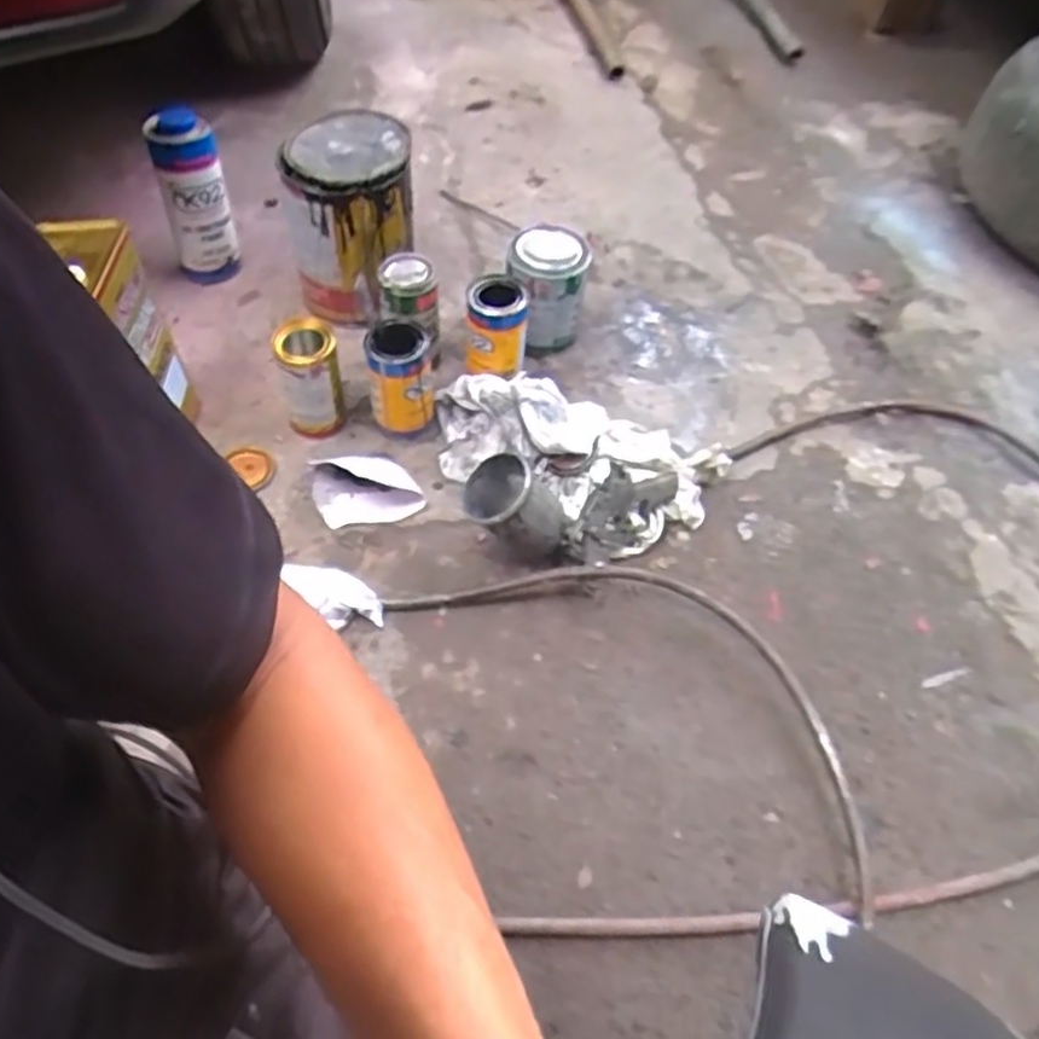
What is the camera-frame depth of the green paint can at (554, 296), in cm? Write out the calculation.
Opposite edges: (555, 225), (529, 351)
Real span parallel to the image plane ≈ 16.7 cm
Span in pixels = sqrt((555 - 529)^2 + (351 - 225)^2) = 129 px
Focal length ≈ 800 px
Depth = focal length * real span / span in pixels = 800 * 16.7 / 129 = 103.6 cm
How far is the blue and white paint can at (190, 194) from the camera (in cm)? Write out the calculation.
Opposite edges: (170, 106), (221, 280)
Real span parallel to the image plane ≈ 24.0 cm
Span in pixels = sqrt((221 - 170)^2 + (280 - 106)^2) = 181 px
Depth = focal length * real span / span in pixels = 800 * 24.0 / 181 = 106.1 cm
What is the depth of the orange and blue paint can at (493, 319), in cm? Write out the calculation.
Opposite edges: (498, 274), (497, 375)
Real span parallel to the image plane ≈ 12.3 cm
Span in pixels = sqrt((498 - 497)^2 + (375 - 274)^2) = 101 px
Depth = focal length * real span / span in pixels = 800 * 12.3 / 101 = 97.4 cm
